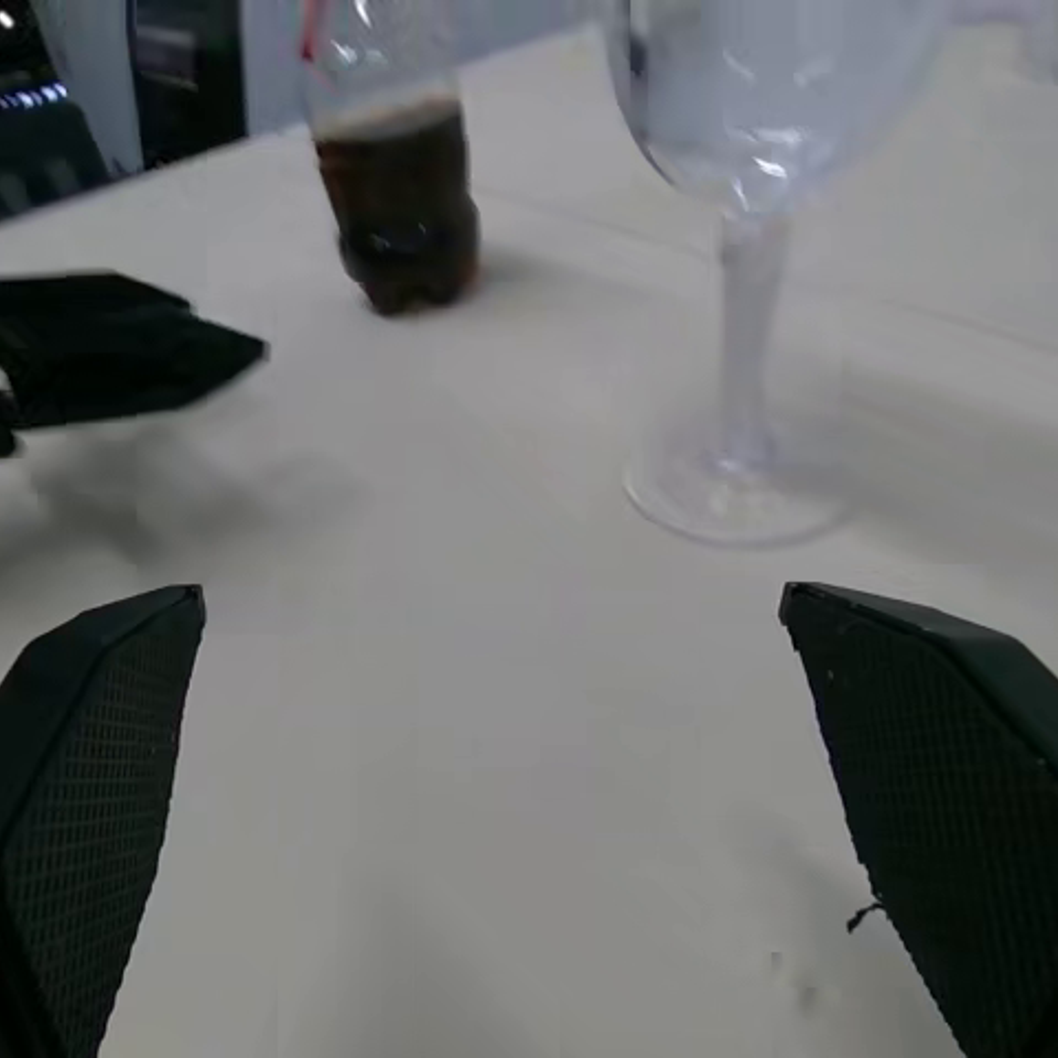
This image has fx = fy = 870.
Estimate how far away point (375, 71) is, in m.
0.32
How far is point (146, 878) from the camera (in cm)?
8.3
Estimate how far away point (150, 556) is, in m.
0.28
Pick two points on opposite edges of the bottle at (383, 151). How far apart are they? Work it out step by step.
True size ≈ 6.1 cm
Edge pixels: (320, 162), (466, 138)
Size in the image = √((466 − 320)² + (162 − 138)²) = 148 px
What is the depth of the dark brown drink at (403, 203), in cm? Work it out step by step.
True size ≈ 7.7 cm
Edge pixels: (386, 116), (423, 302)
Size in the image = √((423 − 386)² + (302 − 116)²) = 190 px
Distance from the camera = focal length × true size ÷ size in the image = 870 × 7.7 ÷ 190 = 35.3 cm
